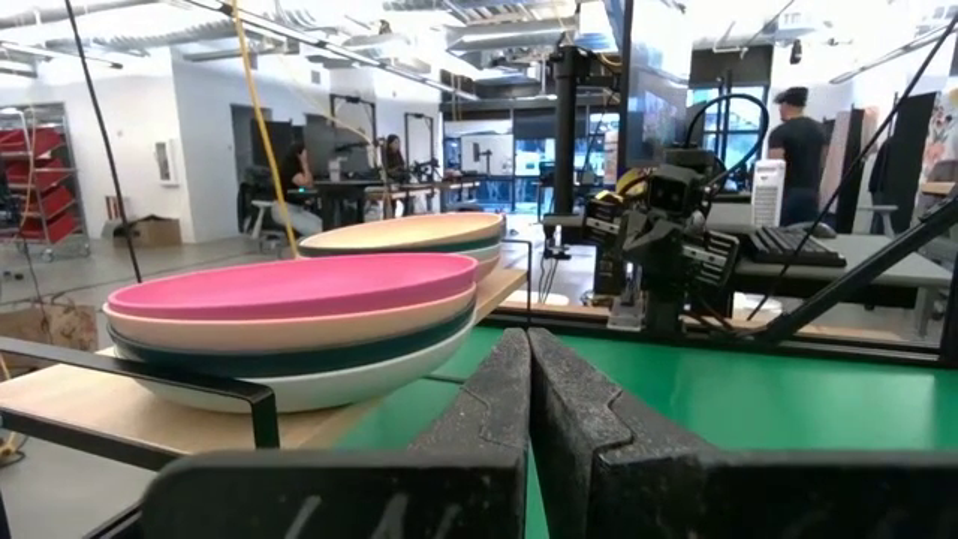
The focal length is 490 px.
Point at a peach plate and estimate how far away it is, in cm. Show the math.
Position in the image: (318, 331)
Edge pixels: (118, 331), (454, 314)
Size in pixels = √((454 - 118)² + (331 - 314)²) = 336 px
Real size ≈ 16.0 cm
Distance from the camera = focal length × real size / size in pixels = 490 × 16.0 / 336 = 23.3 cm
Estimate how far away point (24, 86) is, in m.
5.666
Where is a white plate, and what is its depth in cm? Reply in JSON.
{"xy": [324, 390], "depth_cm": 22.8}
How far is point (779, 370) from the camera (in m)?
0.638
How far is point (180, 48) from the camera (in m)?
5.603
